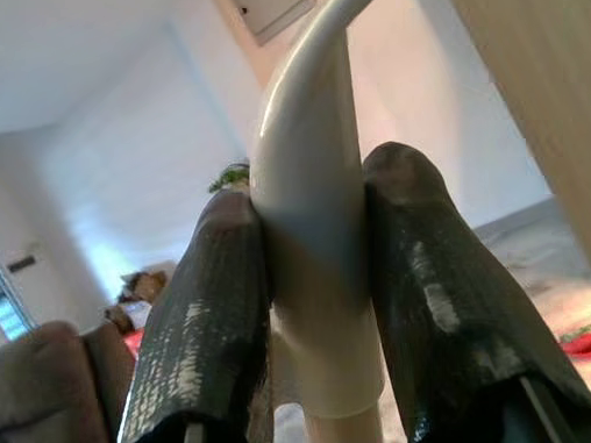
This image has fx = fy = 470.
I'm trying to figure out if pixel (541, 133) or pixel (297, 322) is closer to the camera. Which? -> Pixel (297, 322)
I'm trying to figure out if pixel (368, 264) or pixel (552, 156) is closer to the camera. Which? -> Pixel (368, 264)
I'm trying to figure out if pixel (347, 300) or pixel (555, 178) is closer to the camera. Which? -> Pixel (347, 300)
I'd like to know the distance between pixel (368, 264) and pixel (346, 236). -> About 7 mm
